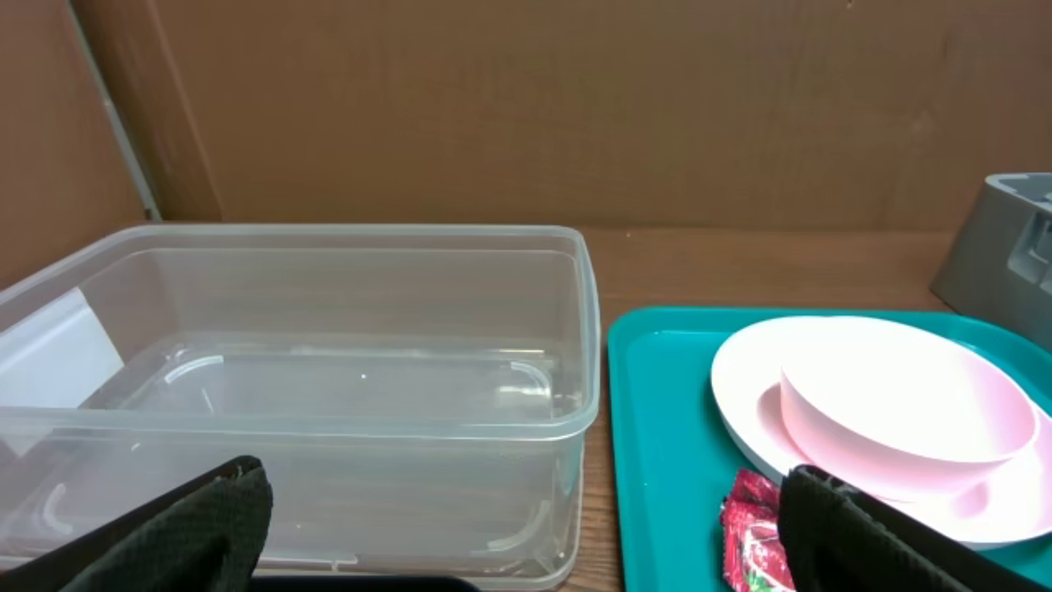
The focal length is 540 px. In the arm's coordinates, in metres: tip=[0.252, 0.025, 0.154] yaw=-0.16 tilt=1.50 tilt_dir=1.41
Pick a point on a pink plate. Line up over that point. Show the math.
Pink plate: at (998, 515)
Where the gripper would land: below the picture
Error right in the picture ≈ 0.232 m
Error up in the picture ≈ 0.106 m
Picture right, in the arm's axes = (cos(yaw), sin(yaw)) = (cos(-0.16), sin(-0.16)) = (0.987, -0.159)
Picture up, in the arm's axes = (-sin(yaw), cos(yaw)) = (0.159, 0.987)
Move = error right × picture right + error up × picture up = 0.232 × (0.987, -0.159) + 0.106 × (0.159, 0.987) = (0.246, 0.068) m
Target = tip + move = (0.252, 0.025) + (0.246, 0.068) = (0.498, 0.093) m
Distance to move = √(0.246² + 0.068²) = 0.255 m
Lined up before moving (within 0.02 m)? 0.255 ≥ 0.02, so no
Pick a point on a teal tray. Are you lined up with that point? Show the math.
Teal tray: at (678, 457)
Where the gripper would land: below the picture
Error right in the picture ≈ 0.088 m
Error up in the picture ≈ 0.158 m
Picture right, in the arm's axes = (cos(yaw), sin(yaw)) = (cos(-0.16), sin(-0.16)) = (0.987, -0.159)
Picture up, in the arm's axes = (-sin(yaw), cos(yaw)) = (0.159, 0.987)
Move = error right × picture right + error up × picture up = 0.088 × (0.987, -0.159) + 0.158 × (0.159, 0.987) = (0.112, 0.142) m
Target = tip + move = (0.252, 0.025) + (0.112, 0.142) = (0.364, 0.167) m
Distance to move = √(0.112² + 0.142²) = 0.181 m
Lined up (within 0.02 m)? 0.181 ≥ 0.02, so no
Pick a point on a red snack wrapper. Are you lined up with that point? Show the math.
Red snack wrapper: at (753, 553)
Where the gripper would land: below the picture
Error right in the picture ≈ 0.105 m
Error up in the picture ≈ 0.087 m
Picture right, in the arm's axes = (cos(yaw), sin(yaw)) = (cos(-0.16), sin(-0.16)) = (0.987, -0.159)
Picture up, in the arm's axes = (-sin(yaw), cos(yaw)) = (0.159, 0.987)
Move = error right × picture right + error up × picture up = 0.105 × (0.987, -0.159) + 0.087 × (0.159, 0.987) = (0.117, 0.069) m
Target = tip + move = (0.252, 0.025) + (0.117, 0.069) = (0.369, 0.094) m
Distance to move = √(0.117² + 0.069²) = 0.136 m
Lined up (within 0.02 m)? 0.136 ≥ 0.02, so no
